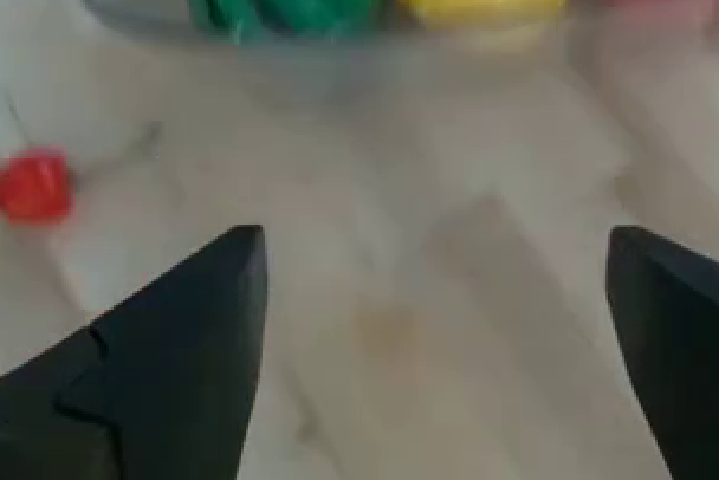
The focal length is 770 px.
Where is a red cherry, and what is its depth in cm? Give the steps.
Pixel: (34, 178)
Edges: (31, 150), (31, 223)
Size in the image = 223 - 150 = 73 px
Physical size ~ 2.3 cm
Distance = focal length * physical size / size in the image = 770 * 2.3 / 73 = 24.3 cm
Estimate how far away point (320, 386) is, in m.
0.244
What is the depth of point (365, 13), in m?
0.220
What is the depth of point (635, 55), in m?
0.259
